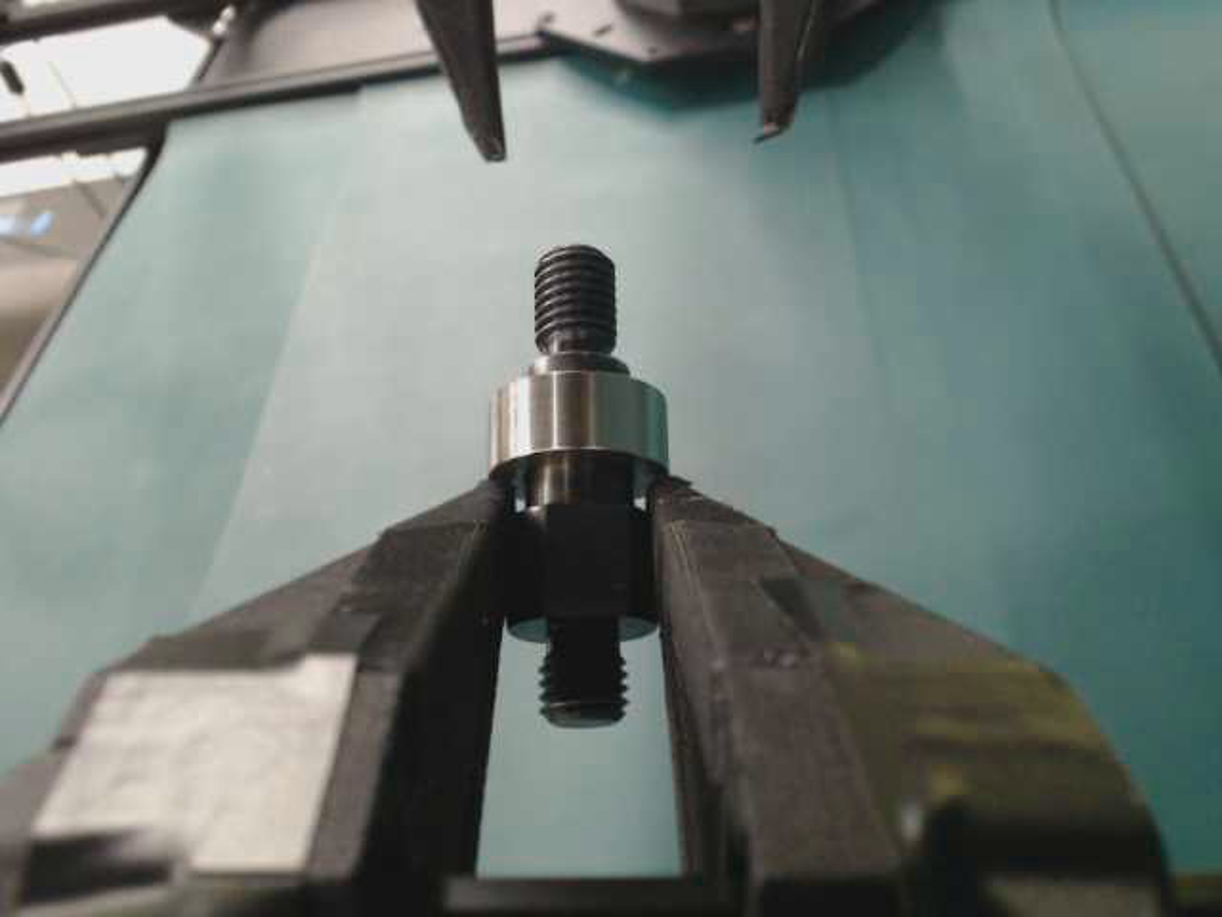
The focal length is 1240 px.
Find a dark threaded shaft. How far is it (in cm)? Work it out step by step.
Position in the image: (583, 686)
Opposite edges: (583, 621), (583, 726)
Size in pixels = 726 - 621 = 105 px
Real size ≈ 1.3 cm
Distance = focal length * real size / size in pixels = 1240 * 1.3 / 105 = 15.4 cm
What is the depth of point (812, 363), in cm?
43.2
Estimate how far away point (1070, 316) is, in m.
0.426
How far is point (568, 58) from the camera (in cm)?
62.1
